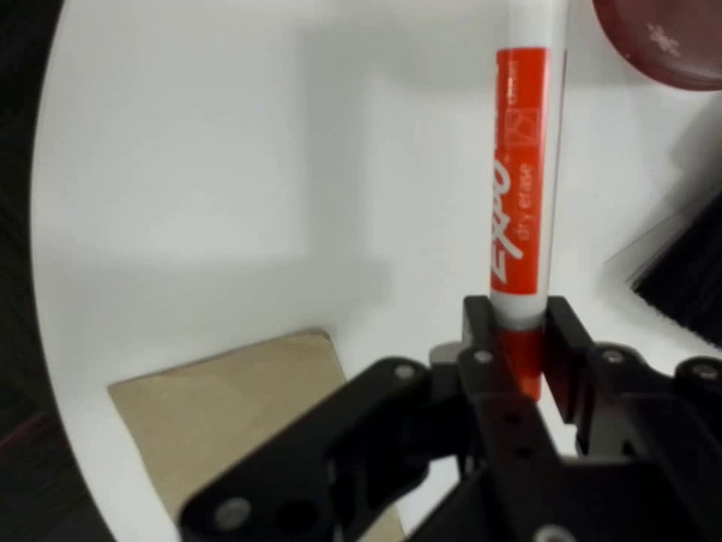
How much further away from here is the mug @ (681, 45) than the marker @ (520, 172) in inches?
About 0.8 in

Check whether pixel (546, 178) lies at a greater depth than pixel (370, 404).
Yes

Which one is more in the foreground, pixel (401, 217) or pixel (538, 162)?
Pixel (538, 162)

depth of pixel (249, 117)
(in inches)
About 8.6 in

